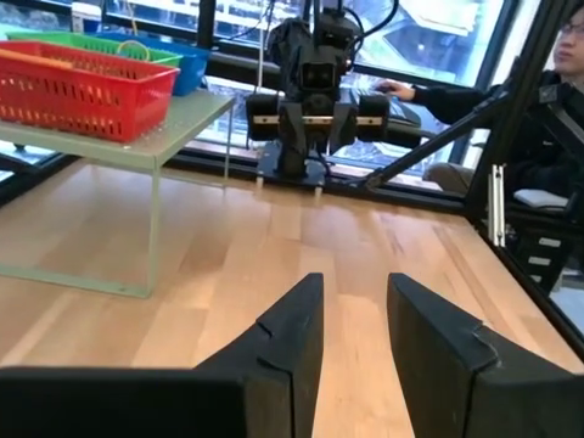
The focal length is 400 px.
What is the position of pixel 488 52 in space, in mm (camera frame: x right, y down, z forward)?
(1647, -1392, 3190)

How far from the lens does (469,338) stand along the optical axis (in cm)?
6.6

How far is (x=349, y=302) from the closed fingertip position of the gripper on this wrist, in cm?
36.7

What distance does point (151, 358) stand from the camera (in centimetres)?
34.9

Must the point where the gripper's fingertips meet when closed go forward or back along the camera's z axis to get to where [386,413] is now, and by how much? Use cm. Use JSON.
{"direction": "forward", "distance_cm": 22.3}

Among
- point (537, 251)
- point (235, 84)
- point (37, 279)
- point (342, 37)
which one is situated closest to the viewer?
point (37, 279)

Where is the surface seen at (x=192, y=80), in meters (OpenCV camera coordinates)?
(-0.146, -0.205, 0.595)

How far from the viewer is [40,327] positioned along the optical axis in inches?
14.19

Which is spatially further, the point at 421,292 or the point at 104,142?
the point at 104,142

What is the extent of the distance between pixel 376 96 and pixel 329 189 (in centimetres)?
25.4

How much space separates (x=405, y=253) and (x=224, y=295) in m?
0.294

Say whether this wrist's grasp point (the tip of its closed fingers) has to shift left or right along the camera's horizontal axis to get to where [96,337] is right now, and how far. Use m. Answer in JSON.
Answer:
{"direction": "left", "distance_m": 0.191}

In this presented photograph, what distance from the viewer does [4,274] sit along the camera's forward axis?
41.4cm

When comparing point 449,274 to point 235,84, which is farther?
point 235,84

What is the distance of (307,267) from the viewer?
51.7 cm

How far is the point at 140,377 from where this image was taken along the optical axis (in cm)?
3.6

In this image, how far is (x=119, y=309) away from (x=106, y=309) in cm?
1.2

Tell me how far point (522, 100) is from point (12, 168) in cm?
80.3

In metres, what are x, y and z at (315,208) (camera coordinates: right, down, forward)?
(0.043, -0.018, 0.688)

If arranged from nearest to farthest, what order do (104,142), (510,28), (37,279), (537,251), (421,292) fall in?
(421,292) < (104,142) < (37,279) < (537,251) < (510,28)

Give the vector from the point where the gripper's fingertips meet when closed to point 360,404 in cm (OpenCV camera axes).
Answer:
(4.3, 14.2, 22.9)

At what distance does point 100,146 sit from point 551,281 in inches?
34.48

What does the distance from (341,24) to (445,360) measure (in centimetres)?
54.0

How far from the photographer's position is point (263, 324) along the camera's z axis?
0.074 m

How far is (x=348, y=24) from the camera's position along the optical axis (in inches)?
20.86

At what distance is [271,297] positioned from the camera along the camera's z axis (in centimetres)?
45.1

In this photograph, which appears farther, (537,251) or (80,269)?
(537,251)
